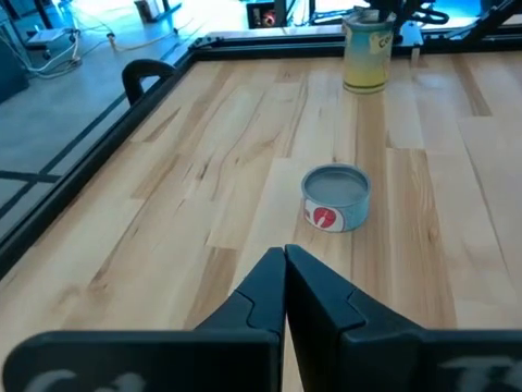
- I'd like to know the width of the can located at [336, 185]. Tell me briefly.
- 5.9 centimetres
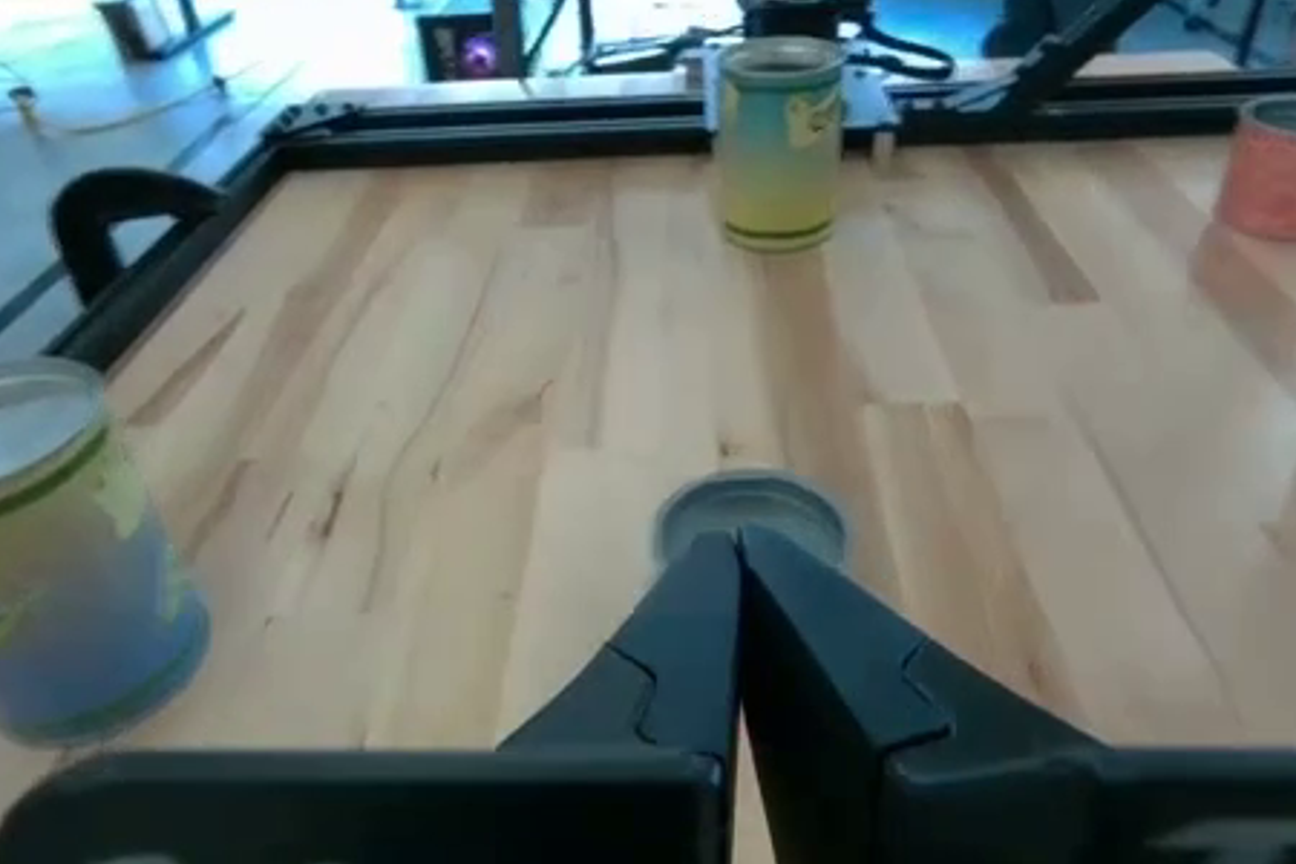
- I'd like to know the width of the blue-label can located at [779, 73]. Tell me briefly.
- 6.6 centimetres
